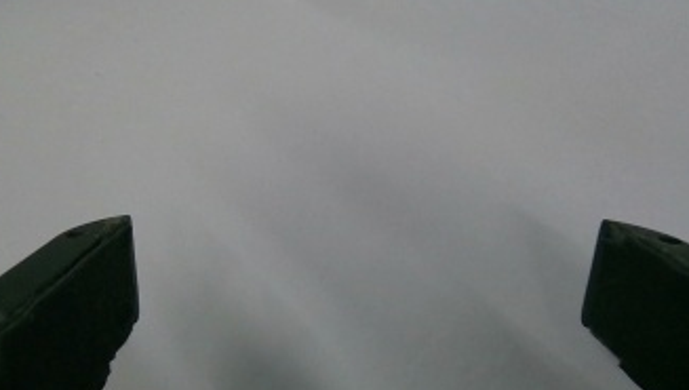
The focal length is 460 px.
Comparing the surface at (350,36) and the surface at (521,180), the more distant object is the surface at (350,36).
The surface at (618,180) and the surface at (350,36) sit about 102 mm from each other.
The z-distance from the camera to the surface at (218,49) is 175 mm.
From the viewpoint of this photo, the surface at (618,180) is 136 mm away.
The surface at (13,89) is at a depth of 168 mm.
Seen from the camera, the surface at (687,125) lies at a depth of 147 mm.
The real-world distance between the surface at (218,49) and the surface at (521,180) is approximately 119 mm.
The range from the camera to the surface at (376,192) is 136 mm.
